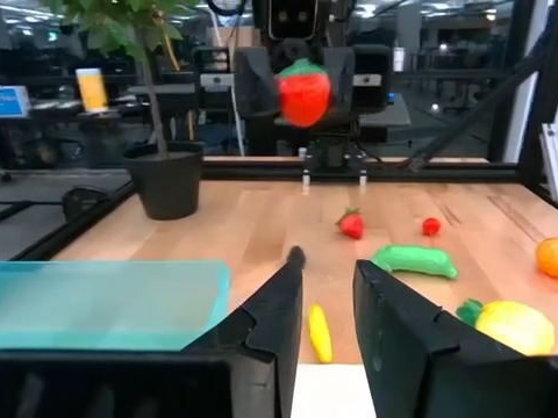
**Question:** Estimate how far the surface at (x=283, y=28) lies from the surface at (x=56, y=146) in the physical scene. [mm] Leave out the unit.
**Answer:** 3865

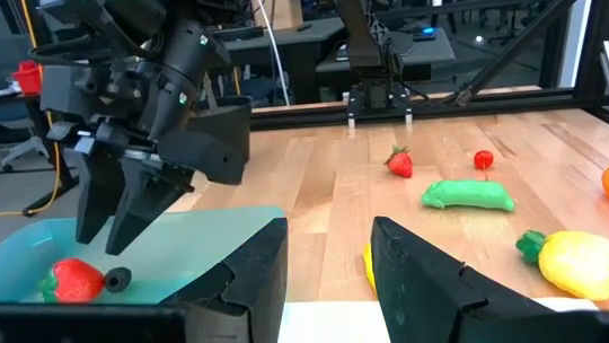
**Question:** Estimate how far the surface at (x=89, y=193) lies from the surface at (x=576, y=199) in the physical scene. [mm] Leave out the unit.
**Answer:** 493

